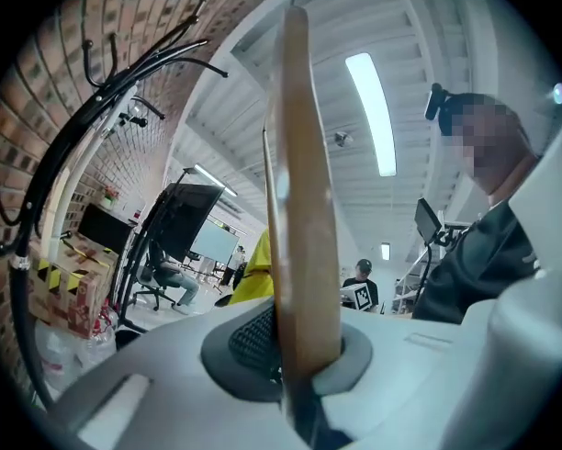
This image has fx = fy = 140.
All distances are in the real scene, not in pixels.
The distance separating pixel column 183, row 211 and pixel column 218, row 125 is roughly 1.8 m.
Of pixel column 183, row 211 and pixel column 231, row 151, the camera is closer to pixel column 183, row 211.
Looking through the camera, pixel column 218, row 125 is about 1.9 m away.
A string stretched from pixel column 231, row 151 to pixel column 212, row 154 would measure 0.6 m.
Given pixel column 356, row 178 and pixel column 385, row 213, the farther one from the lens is pixel column 385, row 213.
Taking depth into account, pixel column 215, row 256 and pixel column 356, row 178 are 3.6 m apart.
